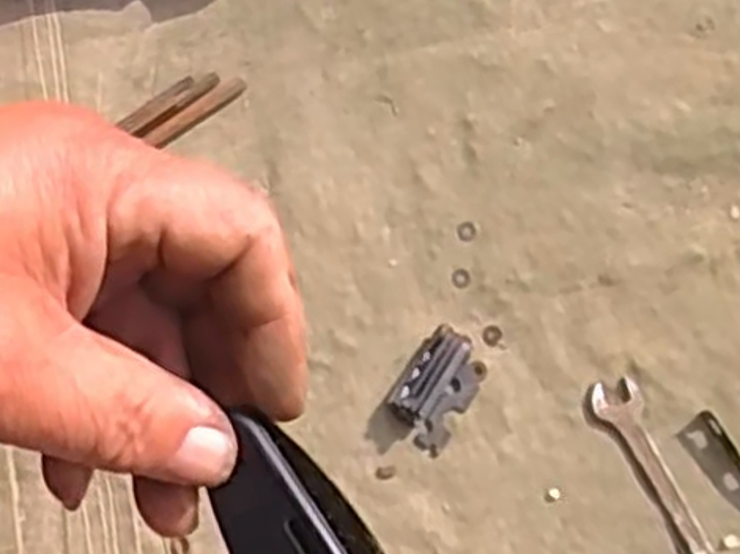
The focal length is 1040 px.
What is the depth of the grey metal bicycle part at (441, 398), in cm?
66.6
